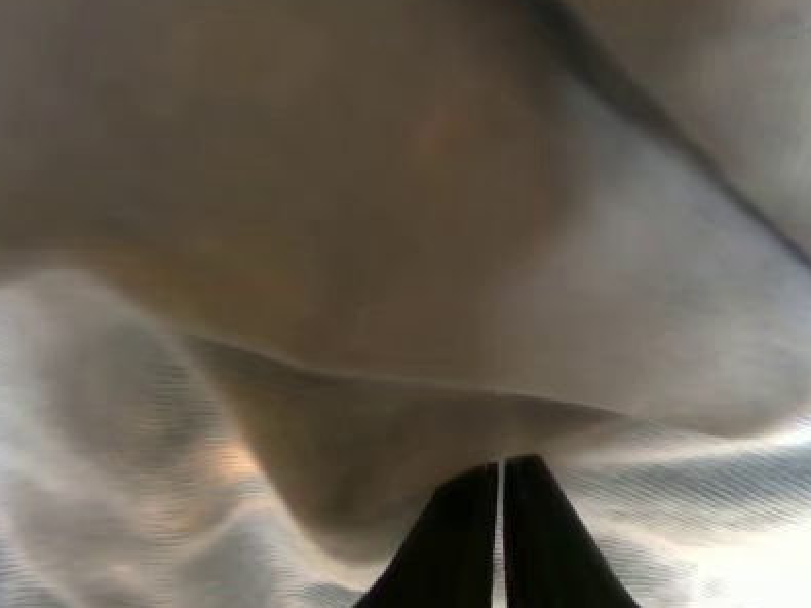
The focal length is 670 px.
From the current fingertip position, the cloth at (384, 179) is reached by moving 1 cm left, 4 cm up and 0 cm forward.
